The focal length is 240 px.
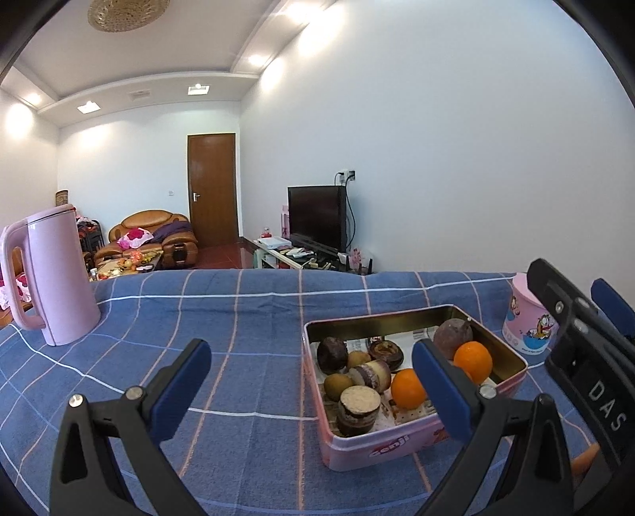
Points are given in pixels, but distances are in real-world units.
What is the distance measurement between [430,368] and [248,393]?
0.605 ft

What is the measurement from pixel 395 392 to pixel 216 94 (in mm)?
4646

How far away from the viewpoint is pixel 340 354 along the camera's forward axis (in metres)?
0.230

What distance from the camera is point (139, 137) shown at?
9.516 feet

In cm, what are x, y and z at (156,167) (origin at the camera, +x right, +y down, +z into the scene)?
(-260.0, -175.8, 324.0)

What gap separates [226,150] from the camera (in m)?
3.799

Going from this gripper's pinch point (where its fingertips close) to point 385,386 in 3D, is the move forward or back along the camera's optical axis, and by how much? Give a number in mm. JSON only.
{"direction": "forward", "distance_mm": 66}

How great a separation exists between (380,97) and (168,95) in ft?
11.979

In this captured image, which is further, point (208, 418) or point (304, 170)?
point (304, 170)

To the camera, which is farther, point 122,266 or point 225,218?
point 225,218

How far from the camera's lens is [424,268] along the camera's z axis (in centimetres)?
120.0

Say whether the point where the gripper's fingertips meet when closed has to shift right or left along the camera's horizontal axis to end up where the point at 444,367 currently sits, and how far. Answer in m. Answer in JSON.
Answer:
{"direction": "right", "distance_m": 0.051}

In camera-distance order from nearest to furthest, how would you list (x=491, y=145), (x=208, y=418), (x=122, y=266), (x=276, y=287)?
(x=208, y=418)
(x=276, y=287)
(x=491, y=145)
(x=122, y=266)

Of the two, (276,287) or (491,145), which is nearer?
(276,287)

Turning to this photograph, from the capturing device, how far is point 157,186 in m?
3.336

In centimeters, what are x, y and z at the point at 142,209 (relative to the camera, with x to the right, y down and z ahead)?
(-281.8, -104.4, 327.6)

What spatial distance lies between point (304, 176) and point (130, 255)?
1814 mm

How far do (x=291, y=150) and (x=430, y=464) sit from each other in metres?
2.564

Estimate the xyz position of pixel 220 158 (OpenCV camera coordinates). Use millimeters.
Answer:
(-1602, -2018, 3799)

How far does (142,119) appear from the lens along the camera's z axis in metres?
2.810

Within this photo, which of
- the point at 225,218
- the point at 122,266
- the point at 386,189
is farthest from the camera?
the point at 225,218

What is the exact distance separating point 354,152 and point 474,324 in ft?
5.072

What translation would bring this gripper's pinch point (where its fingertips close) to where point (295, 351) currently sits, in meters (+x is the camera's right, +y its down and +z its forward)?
(-0.018, 0.060, 0.148)

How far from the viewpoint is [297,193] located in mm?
1964

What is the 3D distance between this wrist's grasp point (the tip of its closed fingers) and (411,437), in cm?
10.1

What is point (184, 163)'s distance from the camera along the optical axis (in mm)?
3488

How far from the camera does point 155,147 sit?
311.5 cm
